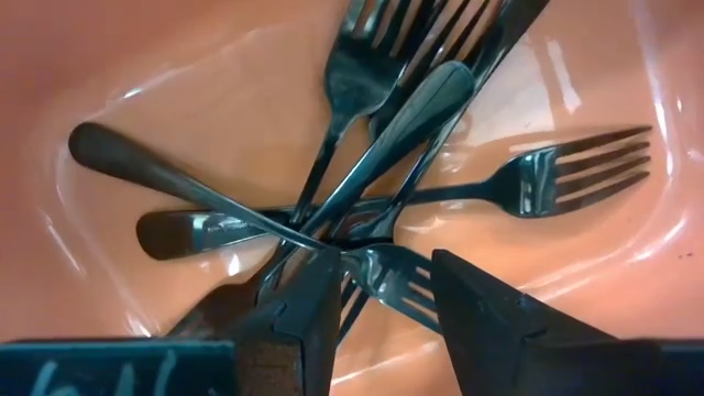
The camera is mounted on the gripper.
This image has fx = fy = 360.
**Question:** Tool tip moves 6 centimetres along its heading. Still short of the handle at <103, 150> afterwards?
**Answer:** nope

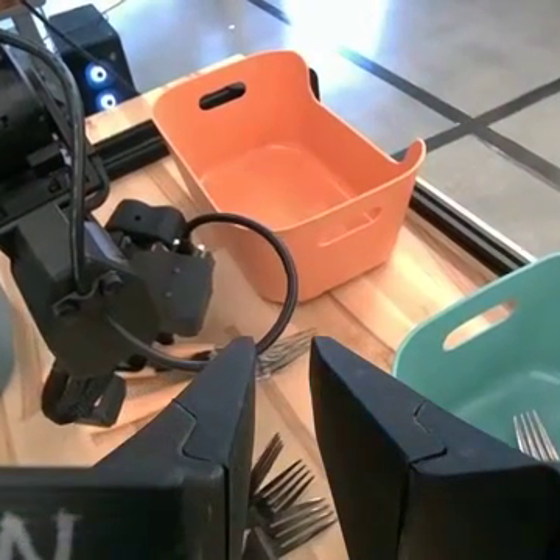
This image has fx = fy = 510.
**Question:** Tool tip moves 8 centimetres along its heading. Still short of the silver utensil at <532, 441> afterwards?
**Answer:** yep

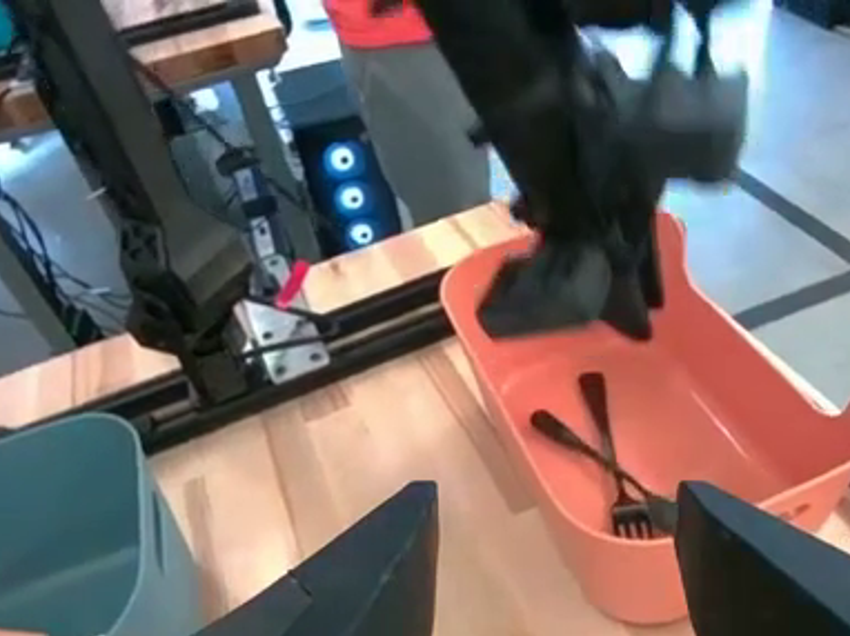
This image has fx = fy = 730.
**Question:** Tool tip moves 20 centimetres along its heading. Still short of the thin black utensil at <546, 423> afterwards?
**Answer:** yep

